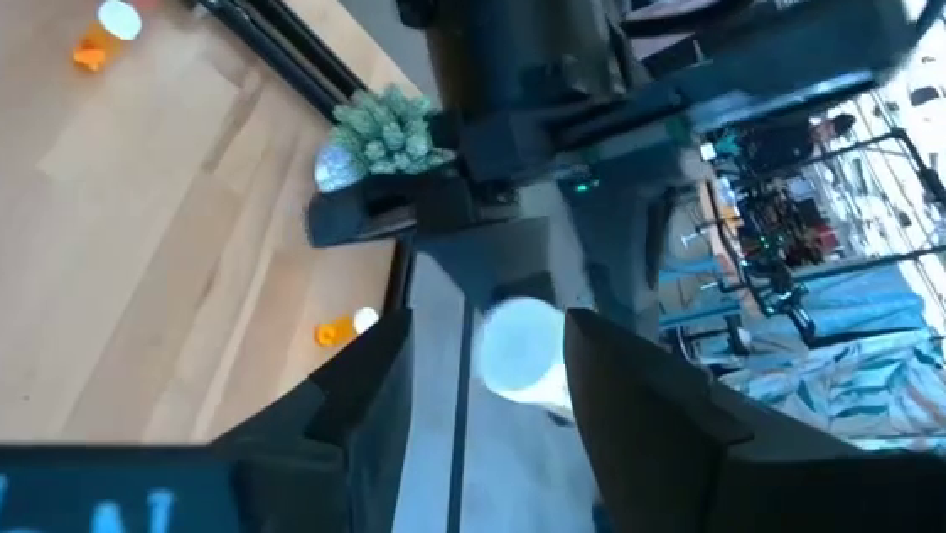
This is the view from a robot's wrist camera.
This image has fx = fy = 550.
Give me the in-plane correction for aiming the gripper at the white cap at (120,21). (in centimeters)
Left 22.7cm, up 7.0cm
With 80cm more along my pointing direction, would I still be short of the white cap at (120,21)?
Nope
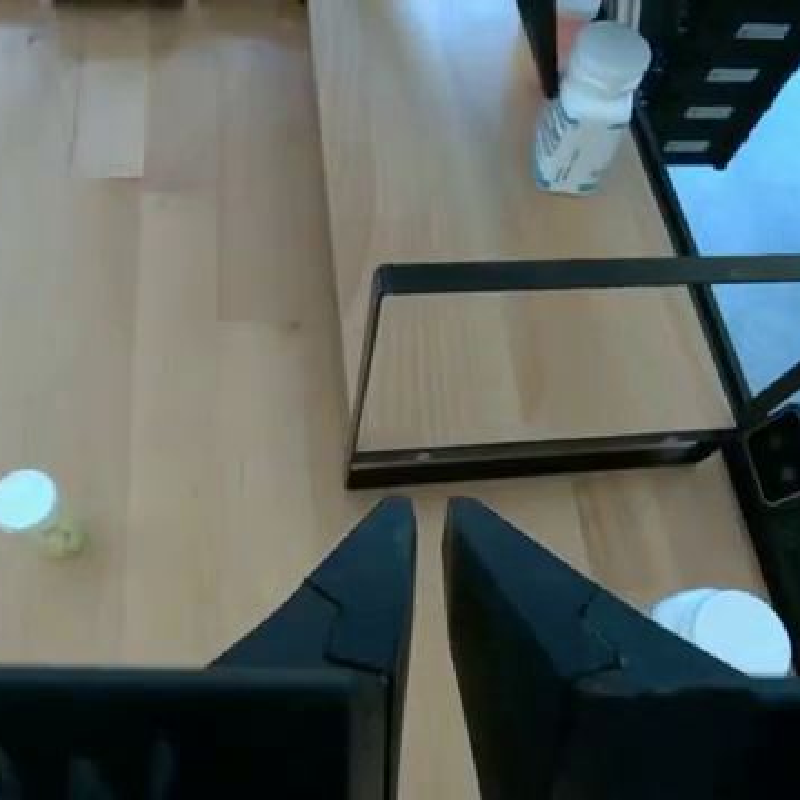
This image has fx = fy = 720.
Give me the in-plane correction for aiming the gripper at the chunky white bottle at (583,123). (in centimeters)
Right 10.7cm, up 6.6cm
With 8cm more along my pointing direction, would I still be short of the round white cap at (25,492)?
Yep
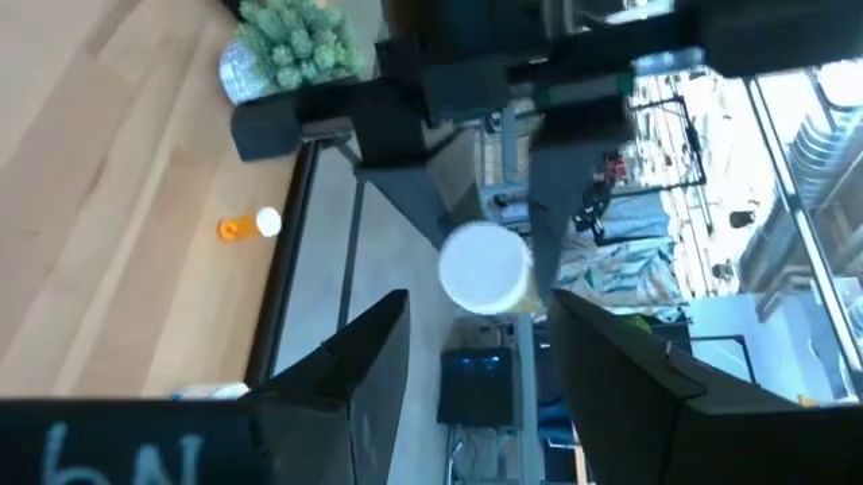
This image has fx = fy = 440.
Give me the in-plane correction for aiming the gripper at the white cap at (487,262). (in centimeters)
Right 0.8cm, up 0.2cm
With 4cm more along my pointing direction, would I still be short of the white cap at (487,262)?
Nope
